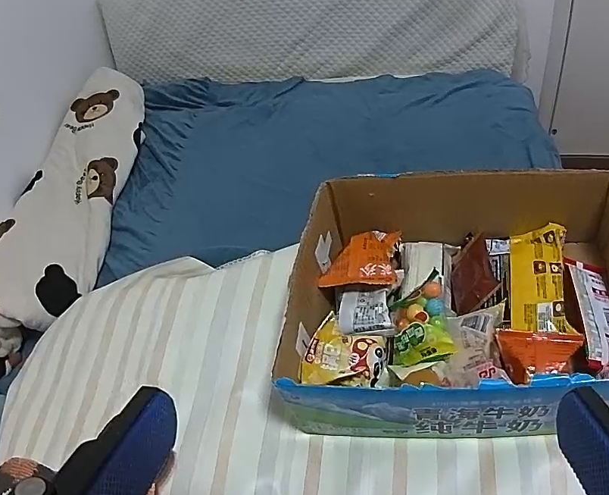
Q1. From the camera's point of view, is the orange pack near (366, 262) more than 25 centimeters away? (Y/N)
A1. Y.

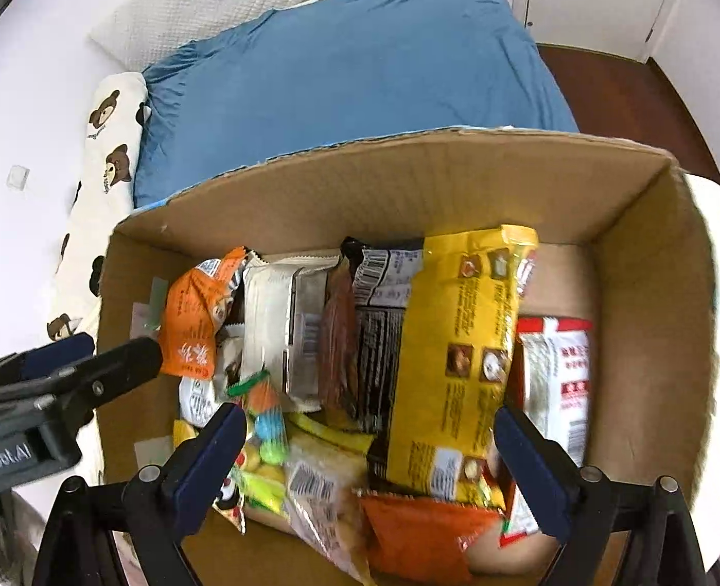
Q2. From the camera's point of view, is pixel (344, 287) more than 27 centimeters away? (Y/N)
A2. N.

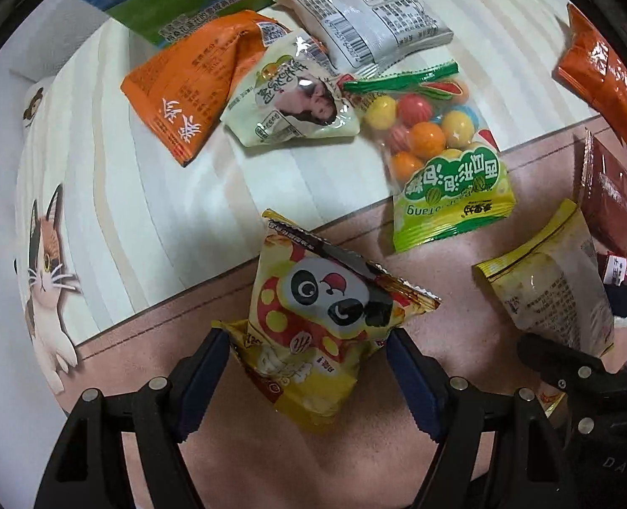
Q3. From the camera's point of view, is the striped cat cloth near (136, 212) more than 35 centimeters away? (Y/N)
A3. N.

